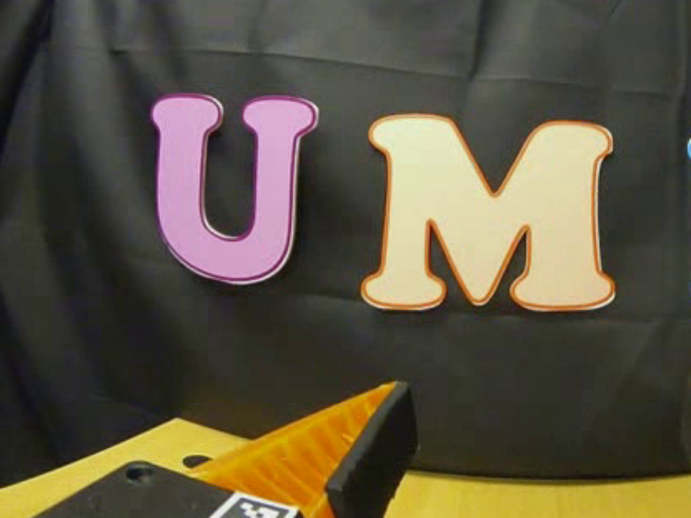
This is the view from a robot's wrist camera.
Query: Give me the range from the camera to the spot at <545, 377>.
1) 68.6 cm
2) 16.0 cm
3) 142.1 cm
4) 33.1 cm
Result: 1) 68.6 cm
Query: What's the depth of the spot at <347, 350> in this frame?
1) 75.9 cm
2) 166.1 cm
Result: 1) 75.9 cm
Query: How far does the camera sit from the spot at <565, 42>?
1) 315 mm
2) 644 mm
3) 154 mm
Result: 2) 644 mm
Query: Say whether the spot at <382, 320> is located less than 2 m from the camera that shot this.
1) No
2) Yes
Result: 2) Yes
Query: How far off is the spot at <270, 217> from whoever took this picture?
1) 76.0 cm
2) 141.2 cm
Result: 1) 76.0 cm
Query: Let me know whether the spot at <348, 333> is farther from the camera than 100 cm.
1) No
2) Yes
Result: 1) No
